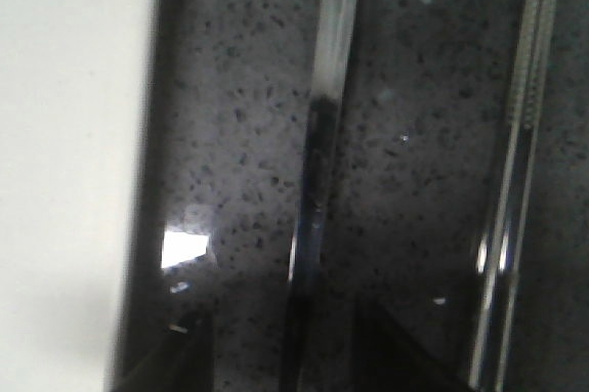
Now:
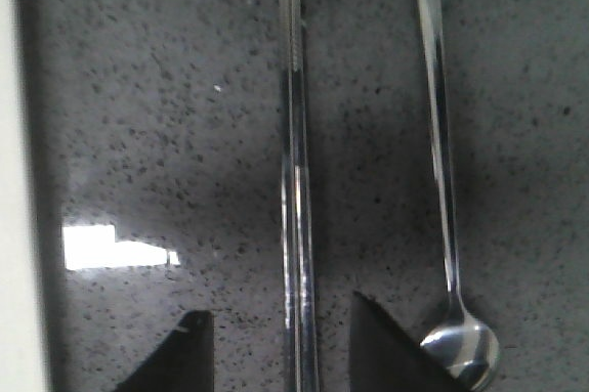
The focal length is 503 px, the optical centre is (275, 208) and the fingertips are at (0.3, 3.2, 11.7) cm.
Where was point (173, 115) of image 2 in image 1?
[335, 165]
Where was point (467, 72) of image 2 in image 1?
out of view
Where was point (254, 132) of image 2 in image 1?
[443, 207]
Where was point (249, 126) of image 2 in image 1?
[437, 197]
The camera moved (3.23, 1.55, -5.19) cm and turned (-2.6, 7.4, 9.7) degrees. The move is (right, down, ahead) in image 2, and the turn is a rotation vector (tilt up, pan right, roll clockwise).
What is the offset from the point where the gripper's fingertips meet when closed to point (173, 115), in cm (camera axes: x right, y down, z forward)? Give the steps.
In image 1: (335, 165)
Lens distortion: small
Without the rotation = (335, 165) rotated by (2.6, -7.4, -9.7) degrees = (260, 138)
Shift in x = 260 − 173 = 87 px
Pixels from centre = 260 − 275 = -15 px
Depth = (focal length × move right − pixels from centre × move ahead) / shift = (503 × 3.23 − (-15) × (-5.19)) / 87 = (1624.69 − 77.85) / 87 = 1546.84 / 87 = 17.8 cm
Right of the camera = (x − centre x) × depth / focal length = (173 − 275) × 17.8 / 503 = -3.6 cm
Down from the camera = (y − centre y) × depth / focal length = (115 − 208) × 17.8 / 503 = -3.3 cm
From the fingertips = (right, down, depth) − fingertips = (-3.6, -3.3, 17.8) − (0.3, 3.2, 11.7) = (-3.9, -6.5, 6.1) cm
Would the fingertips close on that exact spot? no
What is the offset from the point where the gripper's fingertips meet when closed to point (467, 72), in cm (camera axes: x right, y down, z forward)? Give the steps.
In image 1: out of view, so can't triangulate
Estimated depth ≈ 18.8 cm
Right of the camera = (x − centre x) × depth / focal length = (467 − 275) × 18.8 / 503 = 7.2 cm
Down from the camera = (y − centre y) × depth / focal length = (72 − 208) × 18.8 / 503 = -5.1 cm
From the fingertips = (right, down, depth) − fingertips = (7.2, -5.1, 18.8) − (0.3, 3.2, 11.7) = (6.9, -8.3, 7.1) cm
Would the fingertips close on that exact spot? no
